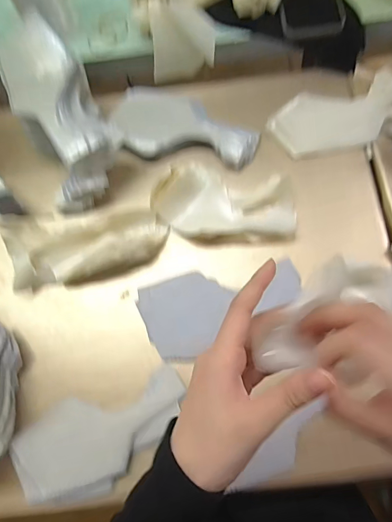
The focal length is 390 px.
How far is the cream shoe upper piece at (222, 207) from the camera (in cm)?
47.9
